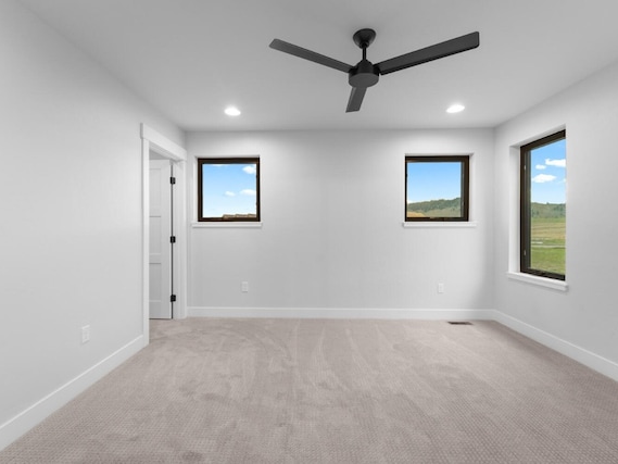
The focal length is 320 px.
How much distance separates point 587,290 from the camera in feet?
9.03

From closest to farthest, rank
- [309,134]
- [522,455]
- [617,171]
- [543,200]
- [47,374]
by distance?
1. [522,455]
2. [47,374]
3. [617,171]
4. [543,200]
5. [309,134]

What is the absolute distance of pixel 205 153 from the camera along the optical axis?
4108 millimetres

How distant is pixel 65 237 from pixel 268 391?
5.69ft

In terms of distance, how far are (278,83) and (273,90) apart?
158 mm

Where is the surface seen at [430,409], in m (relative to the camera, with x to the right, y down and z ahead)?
(0.77, 1.12, 2.03)

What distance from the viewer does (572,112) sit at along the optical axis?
9.46ft

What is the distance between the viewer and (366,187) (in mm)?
4087

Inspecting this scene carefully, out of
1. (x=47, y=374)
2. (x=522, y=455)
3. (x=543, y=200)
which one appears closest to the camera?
(x=522, y=455)

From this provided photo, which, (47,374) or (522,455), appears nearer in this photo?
(522,455)

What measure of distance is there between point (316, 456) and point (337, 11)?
7.98 feet

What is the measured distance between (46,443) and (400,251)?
366cm

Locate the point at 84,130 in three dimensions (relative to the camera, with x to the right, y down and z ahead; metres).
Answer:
(-1.63, -0.73, 2.23)

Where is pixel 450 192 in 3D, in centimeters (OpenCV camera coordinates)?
(185, -52, 422)

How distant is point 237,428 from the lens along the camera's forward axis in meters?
1.80

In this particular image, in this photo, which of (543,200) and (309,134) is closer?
(543,200)

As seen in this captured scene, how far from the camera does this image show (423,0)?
5.84 feet

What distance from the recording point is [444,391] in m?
2.25

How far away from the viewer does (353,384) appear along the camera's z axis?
2337 mm

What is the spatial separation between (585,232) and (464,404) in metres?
1.89

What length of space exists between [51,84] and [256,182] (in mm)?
2465

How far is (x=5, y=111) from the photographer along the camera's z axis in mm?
1650

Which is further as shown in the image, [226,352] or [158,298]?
[158,298]
